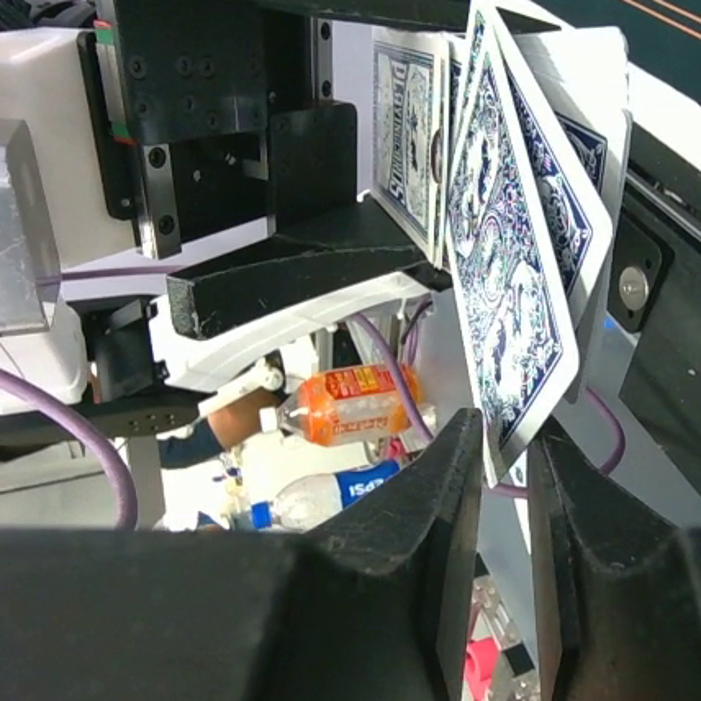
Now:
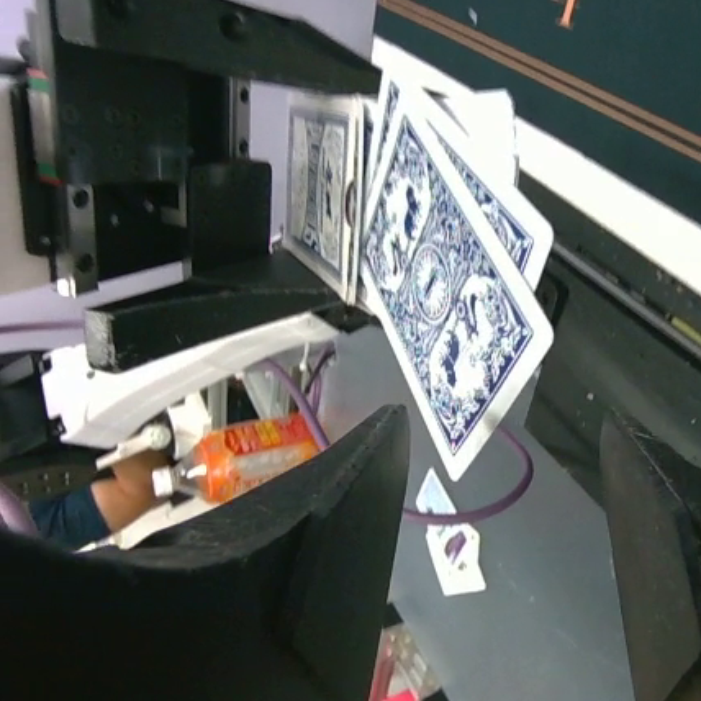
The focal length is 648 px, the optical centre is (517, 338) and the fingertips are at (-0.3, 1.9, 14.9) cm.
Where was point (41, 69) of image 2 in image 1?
[104, 17]
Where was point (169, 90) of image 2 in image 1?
[243, 32]
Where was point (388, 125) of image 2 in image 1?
[474, 65]
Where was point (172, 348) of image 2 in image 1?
[257, 312]
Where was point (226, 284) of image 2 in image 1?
[310, 243]
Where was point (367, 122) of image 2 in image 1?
[453, 61]
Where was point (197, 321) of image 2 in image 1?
[280, 284]
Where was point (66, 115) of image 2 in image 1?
[133, 68]
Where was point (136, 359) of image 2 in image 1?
[220, 326]
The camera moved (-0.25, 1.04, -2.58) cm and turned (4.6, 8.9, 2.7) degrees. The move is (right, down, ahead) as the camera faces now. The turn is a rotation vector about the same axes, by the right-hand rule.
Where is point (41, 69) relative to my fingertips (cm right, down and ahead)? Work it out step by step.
Same point in image 1: (104, 17)
Lens distortion: small
With the camera's turn undone = (104, 17) rotated by (-4.6, -8.9, -2.7) degrees = (-50, 68)
Shift in x = -50 - 41 = -91 px
Pixels from centre = -50 - 517 = -567 px
Depth = (focal length * move right - pixels from centre * move ahead) / shift = (648 * (-0.25) - (-567) * (-2.58)) / (-91) = (-162 - 1462.86) / (-91) = -1624.86 / (-91) = 17.9 cm
Right of the camera ~ -13.4 cm
Down from the camera ~ -7.5 cm
From the fingertips = (right, down, depth) - fingertips = (-13.4, -7.5, 17.9) - (-0.3, 1.9, 14.9) = (-13.1, -9.4, 3.0) cm
Between the fingers? no
